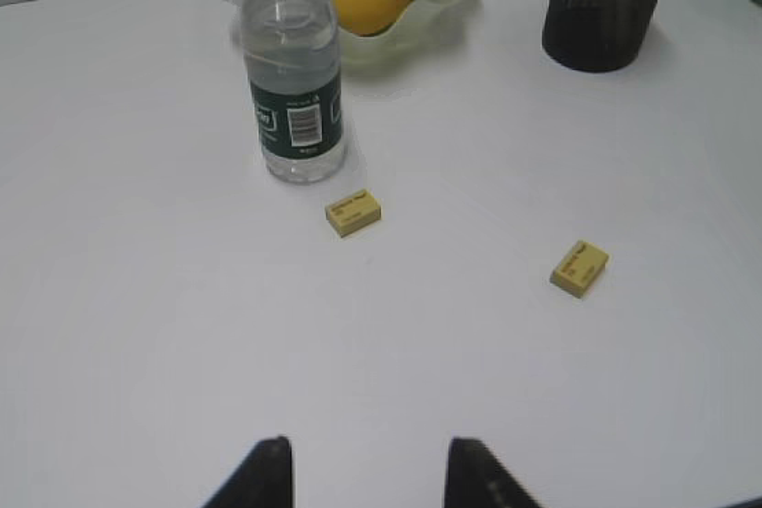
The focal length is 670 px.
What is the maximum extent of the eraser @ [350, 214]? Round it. 3 centimetres
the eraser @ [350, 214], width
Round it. 2 centimetres
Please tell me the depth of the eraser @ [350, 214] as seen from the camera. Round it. 44 centimetres
